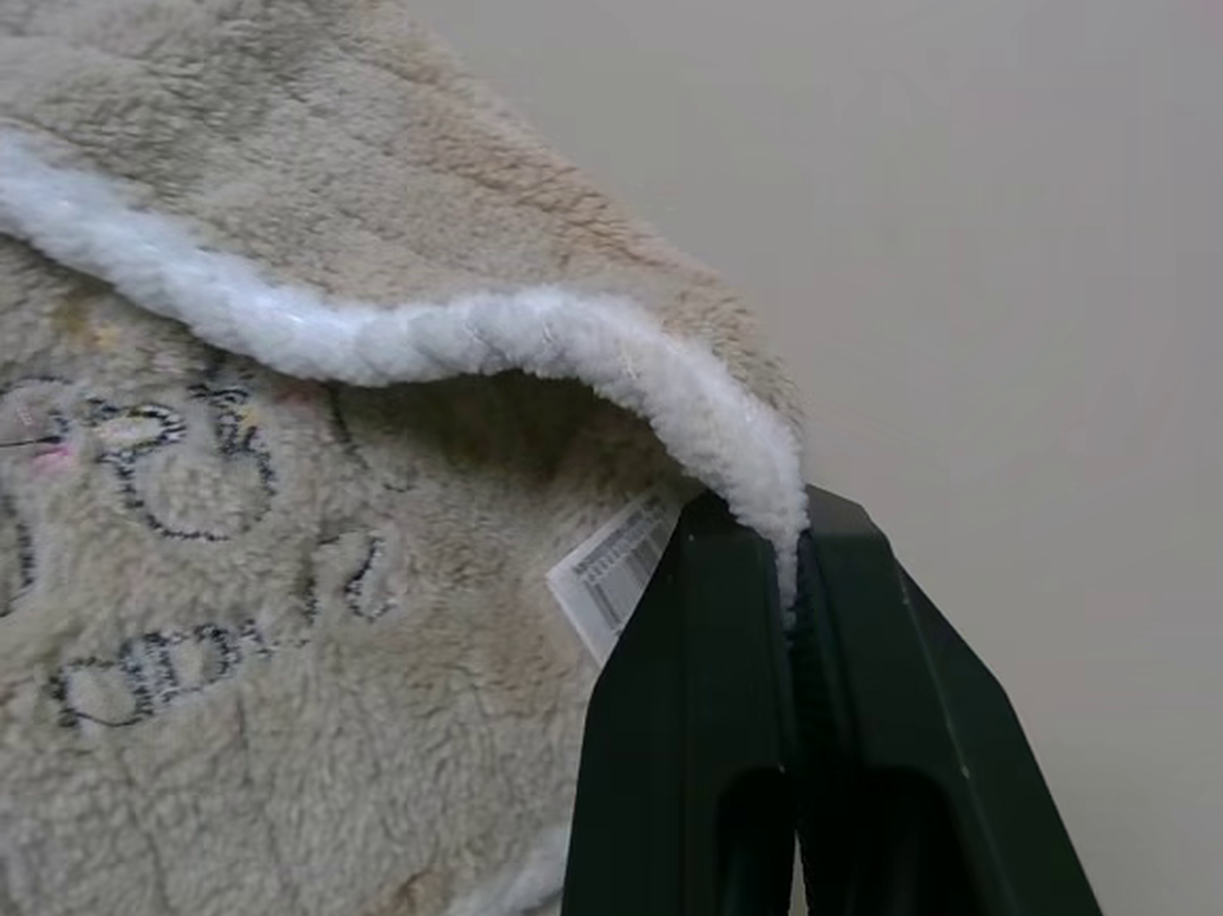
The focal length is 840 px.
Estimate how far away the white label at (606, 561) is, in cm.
9.8
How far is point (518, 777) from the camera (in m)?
0.087
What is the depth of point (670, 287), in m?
0.112
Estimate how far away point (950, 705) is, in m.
0.063
